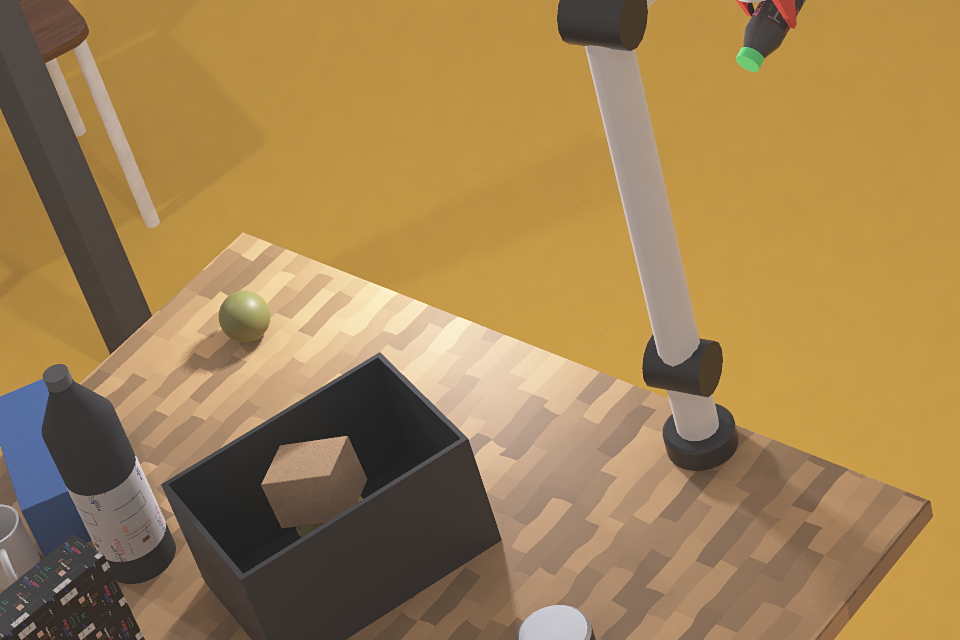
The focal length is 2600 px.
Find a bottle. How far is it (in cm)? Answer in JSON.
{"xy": [763, 34], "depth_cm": 301.3}
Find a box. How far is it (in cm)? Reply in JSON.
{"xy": [313, 481], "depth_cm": 292.8}
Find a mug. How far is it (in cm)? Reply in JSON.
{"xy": [14, 547], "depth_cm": 311.5}
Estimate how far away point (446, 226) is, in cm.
469.0
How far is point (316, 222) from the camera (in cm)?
478.5
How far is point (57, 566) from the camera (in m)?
2.766
